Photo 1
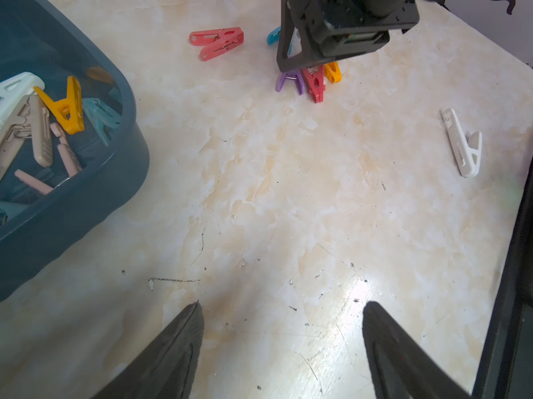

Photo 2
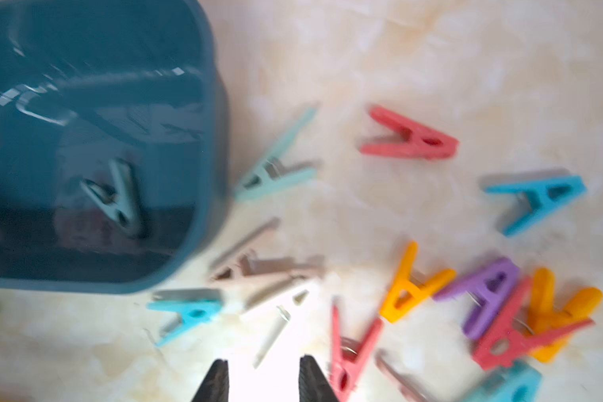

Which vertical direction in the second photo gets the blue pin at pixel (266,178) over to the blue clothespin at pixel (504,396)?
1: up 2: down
2
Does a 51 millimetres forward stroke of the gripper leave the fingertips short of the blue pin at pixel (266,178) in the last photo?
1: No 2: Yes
2
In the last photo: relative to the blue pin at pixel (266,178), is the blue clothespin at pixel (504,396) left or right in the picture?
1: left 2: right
2
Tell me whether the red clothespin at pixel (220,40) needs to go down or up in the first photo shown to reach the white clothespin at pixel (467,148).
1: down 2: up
1
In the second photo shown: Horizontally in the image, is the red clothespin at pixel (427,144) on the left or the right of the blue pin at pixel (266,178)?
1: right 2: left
1
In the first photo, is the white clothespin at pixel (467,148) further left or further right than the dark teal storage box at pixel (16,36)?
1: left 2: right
2
